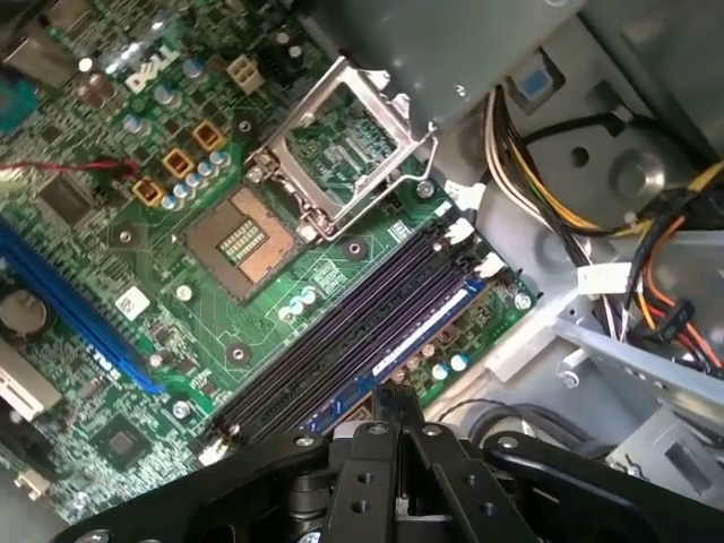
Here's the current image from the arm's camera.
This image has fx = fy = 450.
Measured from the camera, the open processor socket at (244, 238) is 206 millimetres away.
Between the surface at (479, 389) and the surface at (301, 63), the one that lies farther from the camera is the surface at (479, 389).
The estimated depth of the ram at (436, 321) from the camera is 187 millimetres.
